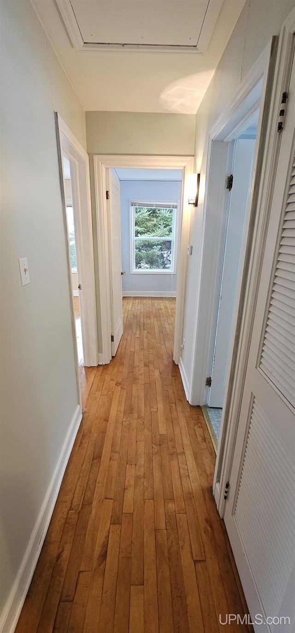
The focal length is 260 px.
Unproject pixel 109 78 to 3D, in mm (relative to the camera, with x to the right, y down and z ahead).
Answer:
(-252, -1572, 1713)

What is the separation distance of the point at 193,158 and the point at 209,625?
2.93 meters

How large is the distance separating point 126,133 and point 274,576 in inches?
114

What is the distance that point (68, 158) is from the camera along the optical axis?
2.13 m

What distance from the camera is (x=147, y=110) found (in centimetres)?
218

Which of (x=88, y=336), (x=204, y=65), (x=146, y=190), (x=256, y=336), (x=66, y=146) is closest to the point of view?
(x=256, y=336)

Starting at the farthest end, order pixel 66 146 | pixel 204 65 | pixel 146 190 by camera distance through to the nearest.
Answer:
pixel 146 190 → pixel 66 146 → pixel 204 65

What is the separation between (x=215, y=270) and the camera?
1.87 metres

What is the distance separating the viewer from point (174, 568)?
3.85 feet

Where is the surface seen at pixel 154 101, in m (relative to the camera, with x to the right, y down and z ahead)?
(0.05, -1.67, 2.02)

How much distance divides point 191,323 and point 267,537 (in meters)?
1.55

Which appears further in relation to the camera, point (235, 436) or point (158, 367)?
point (158, 367)

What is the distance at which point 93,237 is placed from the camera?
8.38 ft

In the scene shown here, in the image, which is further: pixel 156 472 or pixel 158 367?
pixel 158 367

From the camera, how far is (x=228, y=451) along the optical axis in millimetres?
1246

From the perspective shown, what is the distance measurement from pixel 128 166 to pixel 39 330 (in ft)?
6.23

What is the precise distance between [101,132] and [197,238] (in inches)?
51.0

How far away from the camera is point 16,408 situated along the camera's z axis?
3.36 feet

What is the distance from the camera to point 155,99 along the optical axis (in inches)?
78.2

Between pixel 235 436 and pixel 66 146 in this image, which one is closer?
pixel 235 436

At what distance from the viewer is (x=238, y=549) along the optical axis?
3.72 ft

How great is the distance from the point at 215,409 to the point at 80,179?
7.69 feet

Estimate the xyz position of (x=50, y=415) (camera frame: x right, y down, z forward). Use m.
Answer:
(-0.53, 0.54, 1.43)
